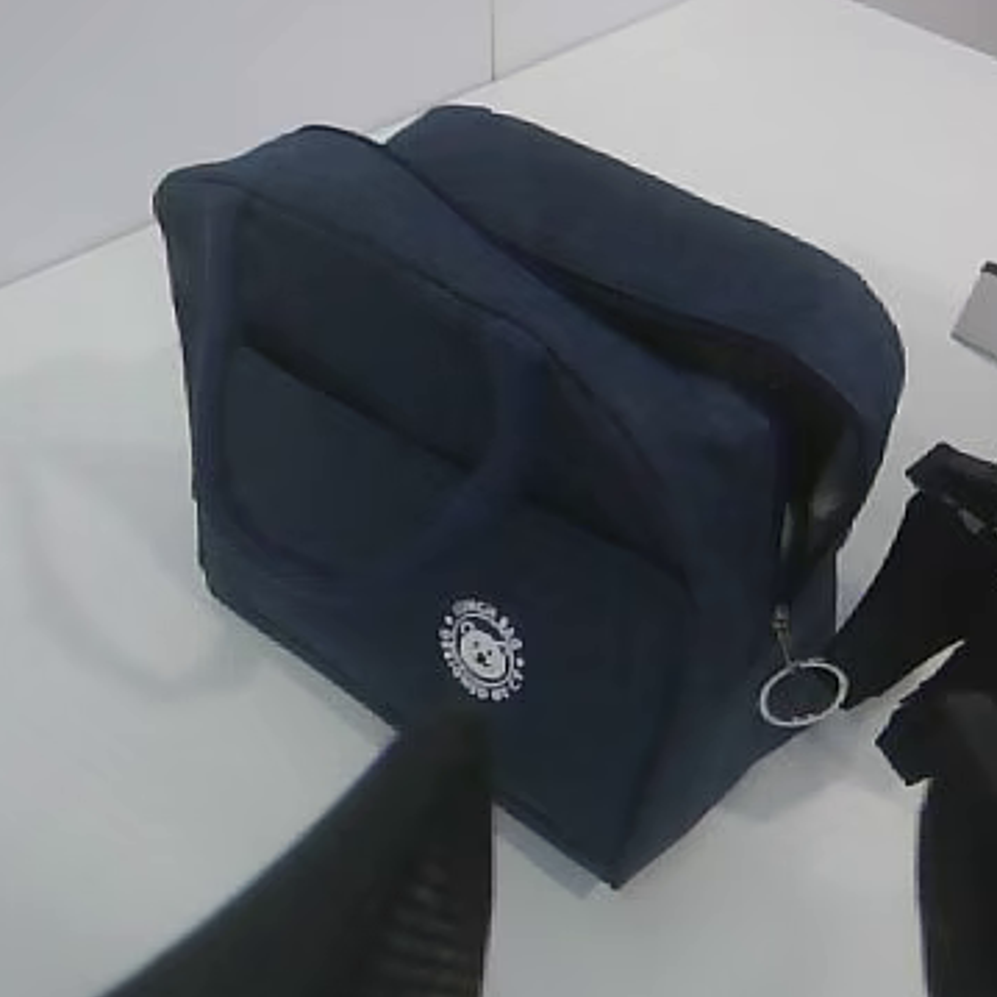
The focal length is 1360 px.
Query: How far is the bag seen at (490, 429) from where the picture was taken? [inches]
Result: Maybe 15.2 inches.
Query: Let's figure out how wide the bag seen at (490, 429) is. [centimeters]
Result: roughly 23.5 centimeters
